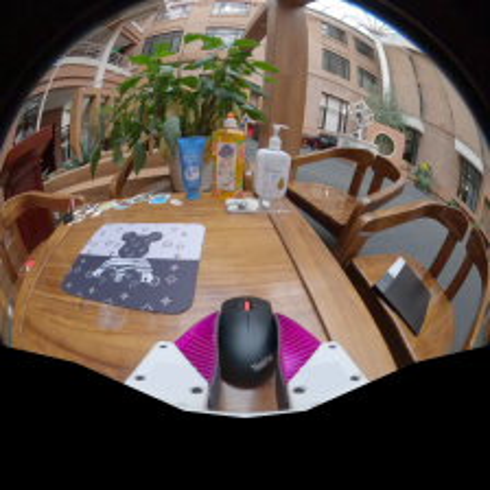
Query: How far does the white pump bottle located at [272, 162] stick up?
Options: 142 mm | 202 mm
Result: 142 mm
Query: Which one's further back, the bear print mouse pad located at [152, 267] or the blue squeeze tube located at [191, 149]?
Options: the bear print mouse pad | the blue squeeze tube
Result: the blue squeeze tube
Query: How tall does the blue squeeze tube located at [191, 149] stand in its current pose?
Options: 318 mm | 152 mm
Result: 152 mm
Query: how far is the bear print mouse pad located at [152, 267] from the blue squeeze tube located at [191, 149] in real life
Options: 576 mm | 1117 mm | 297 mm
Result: 297 mm
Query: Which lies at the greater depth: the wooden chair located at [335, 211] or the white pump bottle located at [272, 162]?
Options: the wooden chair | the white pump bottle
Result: the wooden chair
